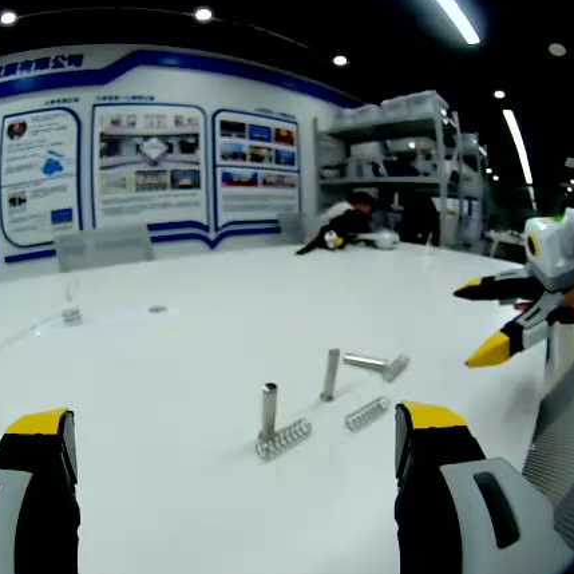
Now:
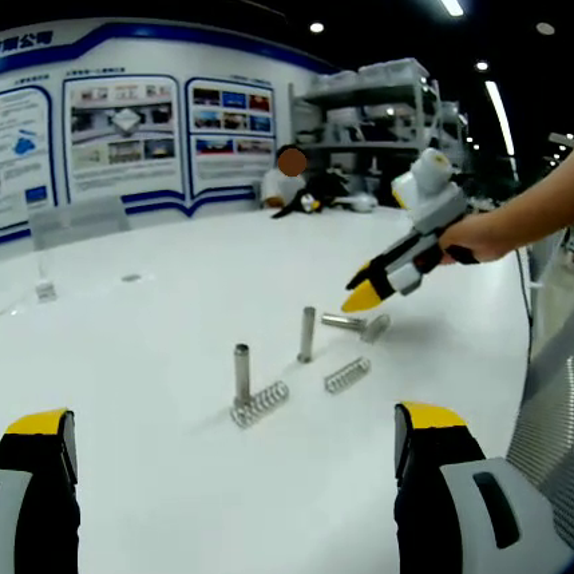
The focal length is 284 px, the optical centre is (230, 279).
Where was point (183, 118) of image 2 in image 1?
[210, 149]
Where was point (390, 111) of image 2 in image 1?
[411, 145]
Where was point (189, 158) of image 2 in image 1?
[214, 190]
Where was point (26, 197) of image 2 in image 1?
[51, 217]
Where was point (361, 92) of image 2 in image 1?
[384, 127]
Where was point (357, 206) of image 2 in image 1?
[380, 243]
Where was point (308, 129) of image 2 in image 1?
[332, 163]
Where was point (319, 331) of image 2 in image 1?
[341, 370]
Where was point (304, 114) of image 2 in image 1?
[328, 148]
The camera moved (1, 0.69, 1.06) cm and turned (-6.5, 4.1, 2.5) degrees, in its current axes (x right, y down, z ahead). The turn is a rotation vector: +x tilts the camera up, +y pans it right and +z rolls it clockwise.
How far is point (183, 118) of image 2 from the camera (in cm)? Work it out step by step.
In image 1: (210, 149)
Lens distortion: too large to triangulate
Depth ≈ 208.3 cm
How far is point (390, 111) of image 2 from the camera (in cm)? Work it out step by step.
In image 1: (411, 145)
Lens distortion: too large to triangulate
Depth ≈ 283.5 cm
